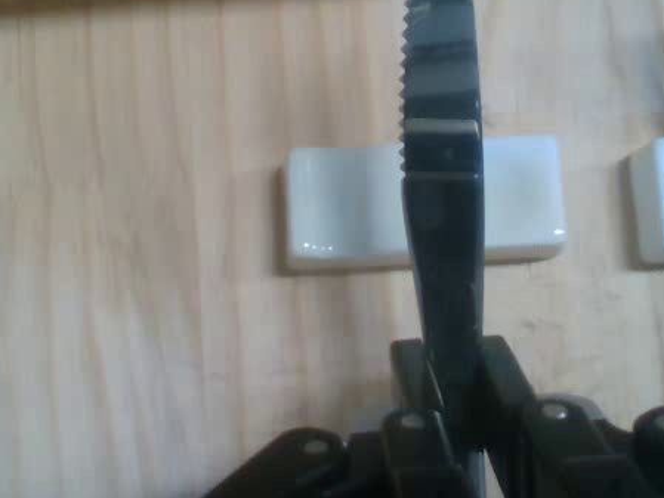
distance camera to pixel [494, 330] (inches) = 9.7
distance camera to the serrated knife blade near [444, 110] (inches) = 6.3
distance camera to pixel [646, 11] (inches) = 10.4
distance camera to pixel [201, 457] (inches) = 9.4
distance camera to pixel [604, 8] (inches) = 10.4
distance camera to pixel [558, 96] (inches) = 10.2
